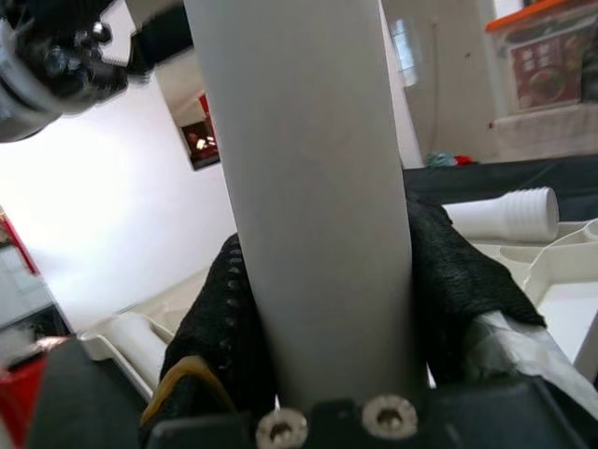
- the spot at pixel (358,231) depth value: 6 centimetres
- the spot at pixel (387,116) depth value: 6 centimetres
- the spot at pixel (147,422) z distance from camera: 6 centimetres
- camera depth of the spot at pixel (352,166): 6 centimetres
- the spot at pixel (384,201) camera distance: 6 centimetres
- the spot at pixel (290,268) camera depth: 6 centimetres
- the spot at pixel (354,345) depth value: 6 centimetres
